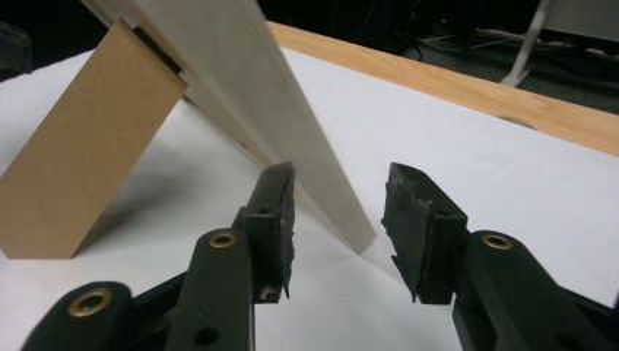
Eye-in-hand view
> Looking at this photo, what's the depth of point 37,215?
199 mm from the camera.
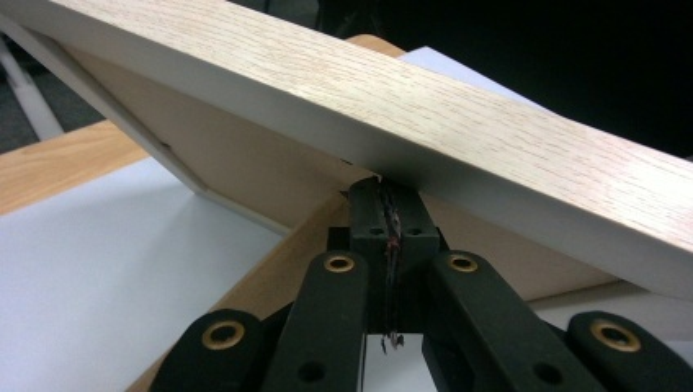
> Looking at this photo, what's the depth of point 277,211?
253 mm from the camera.
